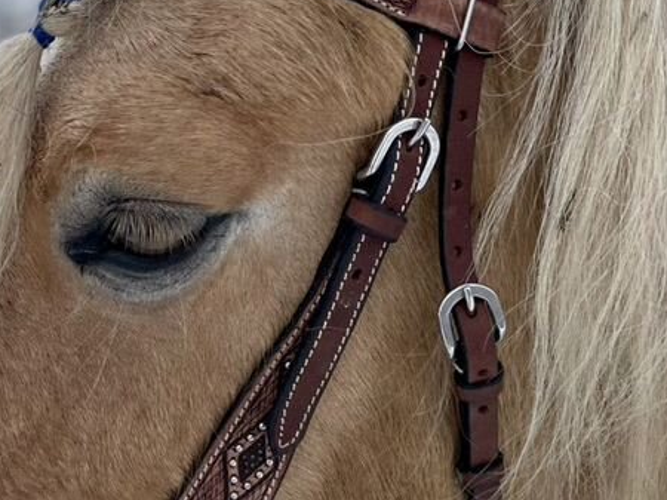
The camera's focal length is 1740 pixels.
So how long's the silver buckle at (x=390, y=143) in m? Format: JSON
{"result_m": 0.038}

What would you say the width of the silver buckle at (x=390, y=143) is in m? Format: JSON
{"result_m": 0.027}

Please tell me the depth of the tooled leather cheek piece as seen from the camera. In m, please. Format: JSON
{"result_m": 0.697}

